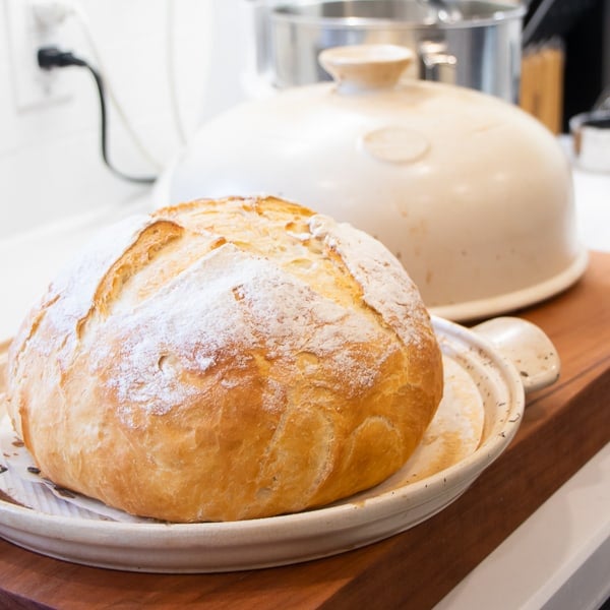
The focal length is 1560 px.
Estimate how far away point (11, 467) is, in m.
0.808
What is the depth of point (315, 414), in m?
0.767
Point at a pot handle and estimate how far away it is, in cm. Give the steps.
Position in the image: (524, 350)
Edges: (490, 319), (556, 379)
Size in the image = sqrt((556 - 490)^2 + (379 - 319)^2) = 89 px
Actual size ≈ 5.2 cm
Depth = focal length * actual size / size in the image = 1560 * 5.2 / 89 = 91.1 cm
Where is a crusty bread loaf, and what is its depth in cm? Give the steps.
Position in the image: (227, 363)
Edges: (10, 384), (437, 345)
Size in the image = sqrt((437 - 10)^2 + (384 - 345)^2) = 429 px
Actual size ≈ 21.4 cm
Depth = focal length * actual size / size in the image = 1560 * 21.4 / 429 = 77.8 cm
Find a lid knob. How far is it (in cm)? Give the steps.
Position in the image: (366, 65)
Edges: (322, 67), (410, 63)
Size in the image = sqrt((410 - 322)^2 + (67 - 63)^2) = 88 px
Actual size ≈ 5.9 cm
Depth = focal length * actual size / size in the image = 1560 * 5.9 / 88 = 104.6 cm
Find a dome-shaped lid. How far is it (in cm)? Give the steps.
Position in the image: (408, 176)
Edges: (222, 115), (585, 255)
Size in the image = sqrt((585 - 222)^2 + (255 - 115)^2) = 389 px
Actual size ≈ 25.6 cm
Depth = focal length * actual size / size in the image = 1560 * 25.6 / 389 = 102.7 cm
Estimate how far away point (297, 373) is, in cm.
76.7
